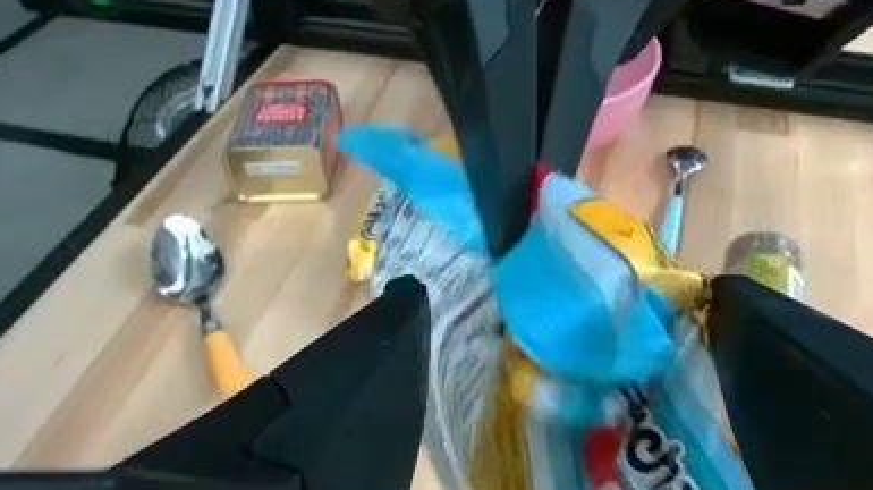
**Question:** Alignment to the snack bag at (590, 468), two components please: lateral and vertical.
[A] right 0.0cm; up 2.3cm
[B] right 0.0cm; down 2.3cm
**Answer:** B

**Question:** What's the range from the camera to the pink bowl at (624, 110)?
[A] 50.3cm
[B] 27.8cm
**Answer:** A

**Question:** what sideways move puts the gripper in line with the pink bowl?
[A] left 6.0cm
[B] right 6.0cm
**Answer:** B

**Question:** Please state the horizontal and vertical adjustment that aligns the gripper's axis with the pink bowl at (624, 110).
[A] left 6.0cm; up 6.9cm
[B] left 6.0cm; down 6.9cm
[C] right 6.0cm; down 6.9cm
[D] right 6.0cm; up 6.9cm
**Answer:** C

